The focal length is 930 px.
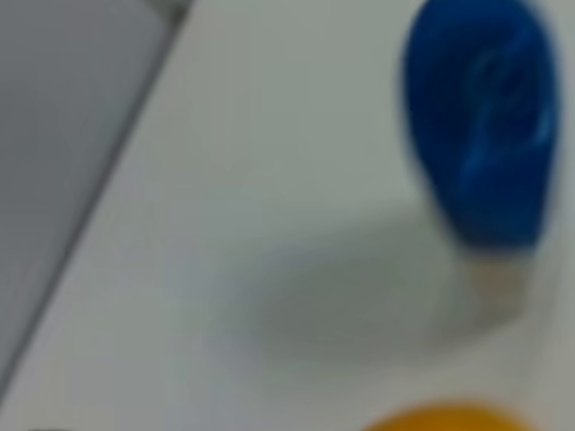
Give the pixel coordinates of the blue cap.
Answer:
(481, 110)

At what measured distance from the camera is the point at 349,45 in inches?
13.58

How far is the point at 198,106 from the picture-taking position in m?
0.364

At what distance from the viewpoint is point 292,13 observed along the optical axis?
0.356 m

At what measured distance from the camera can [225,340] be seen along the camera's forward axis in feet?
1.074

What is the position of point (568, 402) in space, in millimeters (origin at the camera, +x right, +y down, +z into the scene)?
(84, 56, 275)

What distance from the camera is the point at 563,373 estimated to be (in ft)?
0.915

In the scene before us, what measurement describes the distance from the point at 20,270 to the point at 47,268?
0.013m

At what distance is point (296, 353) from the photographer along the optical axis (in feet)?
1.037

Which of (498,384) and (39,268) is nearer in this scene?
(498,384)

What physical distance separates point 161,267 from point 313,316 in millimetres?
64

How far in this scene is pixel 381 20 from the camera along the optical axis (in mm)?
343

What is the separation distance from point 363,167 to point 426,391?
83 millimetres

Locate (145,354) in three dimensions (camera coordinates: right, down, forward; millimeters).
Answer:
(-50, 50, 337)

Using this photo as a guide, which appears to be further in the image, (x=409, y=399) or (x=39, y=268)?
(x=39, y=268)

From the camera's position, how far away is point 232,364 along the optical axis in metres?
0.323
